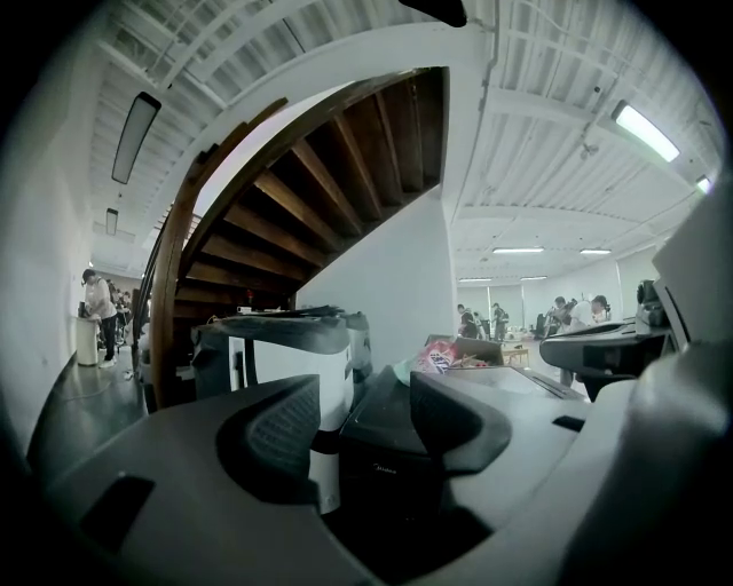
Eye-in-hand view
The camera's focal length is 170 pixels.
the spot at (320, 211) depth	1.42 m.
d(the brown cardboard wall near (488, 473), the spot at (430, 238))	Not in view.
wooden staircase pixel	(308, 172)
